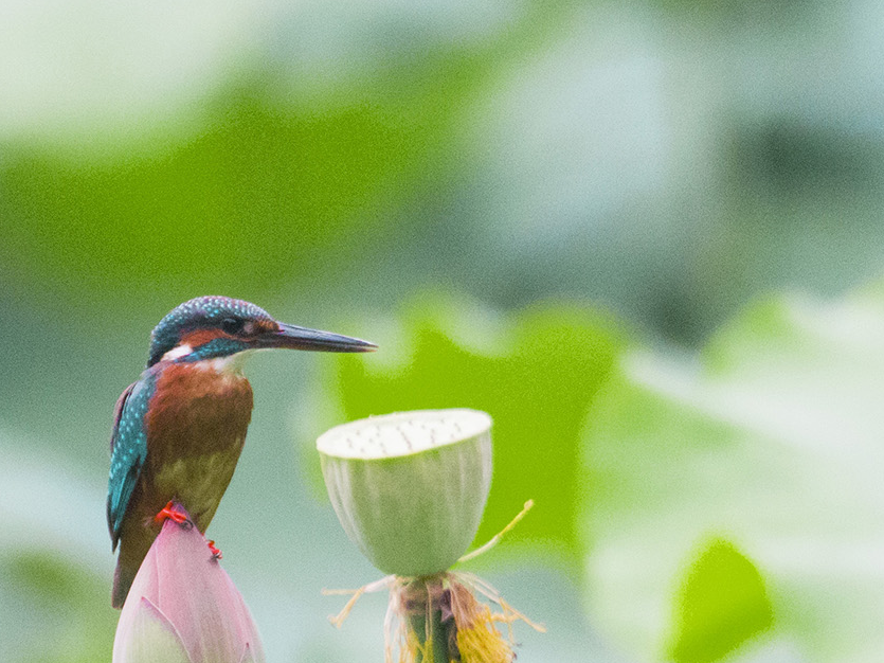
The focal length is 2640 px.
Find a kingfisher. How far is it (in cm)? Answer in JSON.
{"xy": [190, 417], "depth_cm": 103.8}
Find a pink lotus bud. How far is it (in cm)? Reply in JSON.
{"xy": [187, 655], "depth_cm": 97.8}
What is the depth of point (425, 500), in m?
0.982
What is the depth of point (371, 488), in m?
0.979
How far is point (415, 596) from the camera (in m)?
1.032
